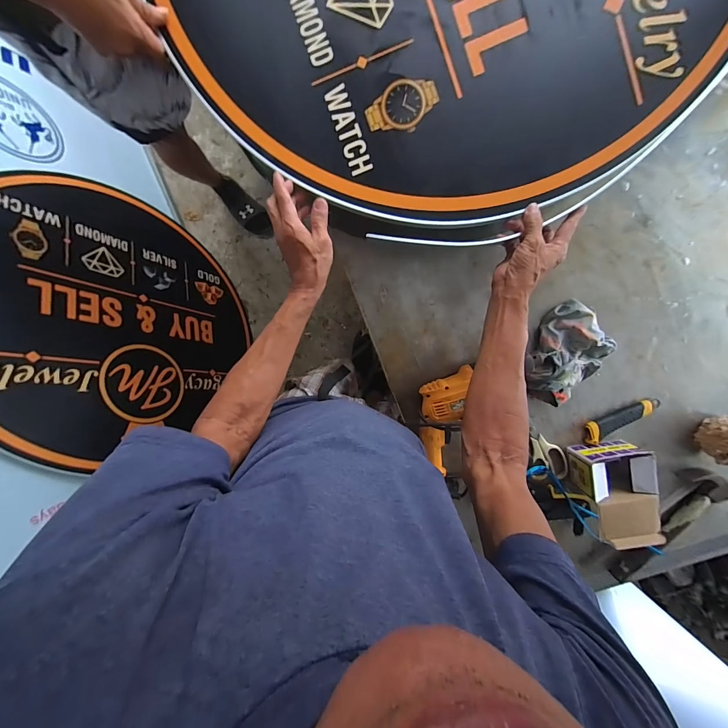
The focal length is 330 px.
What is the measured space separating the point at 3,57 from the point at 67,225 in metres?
0.570

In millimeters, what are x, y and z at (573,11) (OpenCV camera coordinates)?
(278, -467, 432)

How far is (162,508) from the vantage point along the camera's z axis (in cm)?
21.7

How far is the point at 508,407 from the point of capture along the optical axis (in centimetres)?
42.9

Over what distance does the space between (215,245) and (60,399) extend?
0.832 metres

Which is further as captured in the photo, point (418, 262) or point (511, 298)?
point (418, 262)

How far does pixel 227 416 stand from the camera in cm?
41.1

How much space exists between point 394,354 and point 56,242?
95.3 cm

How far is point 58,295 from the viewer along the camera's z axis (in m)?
0.839

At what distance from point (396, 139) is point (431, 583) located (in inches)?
20.86

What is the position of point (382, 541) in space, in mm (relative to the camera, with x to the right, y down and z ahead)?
(14, 133, 244)

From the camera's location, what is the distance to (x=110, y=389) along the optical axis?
0.897m

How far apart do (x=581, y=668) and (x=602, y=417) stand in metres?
0.562

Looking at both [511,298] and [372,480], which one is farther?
[511,298]

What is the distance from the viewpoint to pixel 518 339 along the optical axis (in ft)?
1.455

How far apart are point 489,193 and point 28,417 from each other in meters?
1.061

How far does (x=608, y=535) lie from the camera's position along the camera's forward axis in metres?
0.599

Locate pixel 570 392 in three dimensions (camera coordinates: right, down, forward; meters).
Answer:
(0.404, 0.055, 0.636)

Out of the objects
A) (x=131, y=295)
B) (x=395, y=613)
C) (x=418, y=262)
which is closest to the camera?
(x=395, y=613)

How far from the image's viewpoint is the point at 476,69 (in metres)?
0.446

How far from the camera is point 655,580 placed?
4.747 ft

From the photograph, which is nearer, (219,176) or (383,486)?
(383,486)

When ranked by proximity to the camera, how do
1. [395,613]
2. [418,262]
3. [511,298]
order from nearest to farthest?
[395,613]
[511,298]
[418,262]
